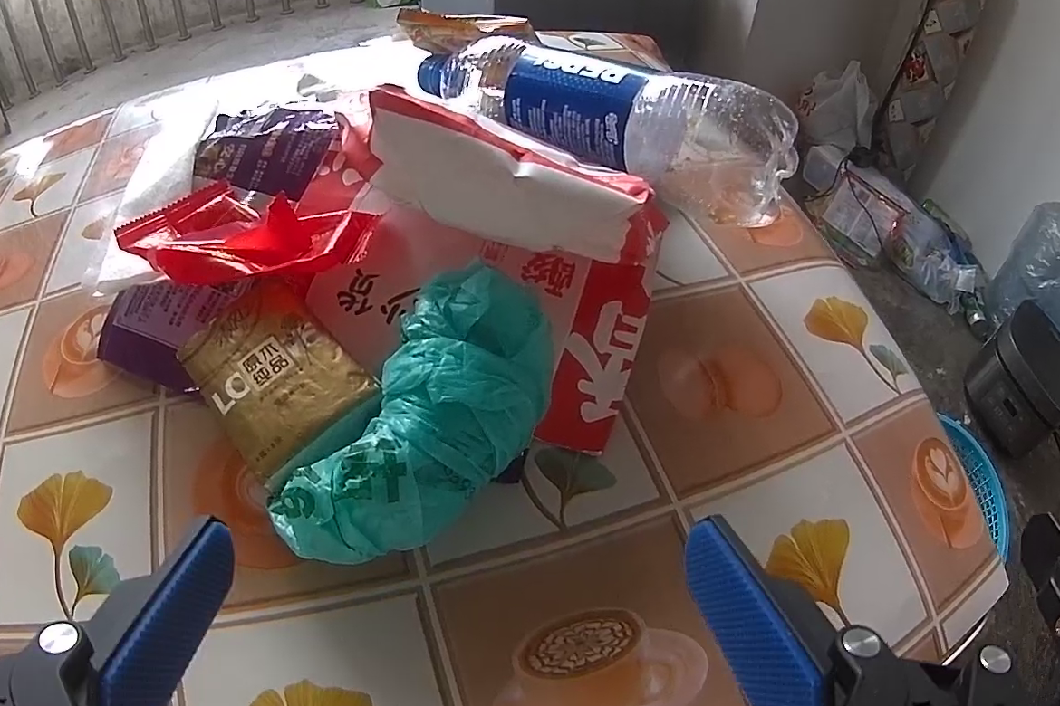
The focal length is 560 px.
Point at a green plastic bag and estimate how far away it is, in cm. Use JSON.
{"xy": [427, 424], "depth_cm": 15.7}
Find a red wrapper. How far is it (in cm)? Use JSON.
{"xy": [236, 232], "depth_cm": 21.2}
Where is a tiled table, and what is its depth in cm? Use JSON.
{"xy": [599, 677], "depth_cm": 15.6}
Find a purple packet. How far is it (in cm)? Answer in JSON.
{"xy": [273, 150], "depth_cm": 25.3}
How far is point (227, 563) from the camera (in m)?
0.10
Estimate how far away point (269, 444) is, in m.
0.18
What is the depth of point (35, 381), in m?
0.23
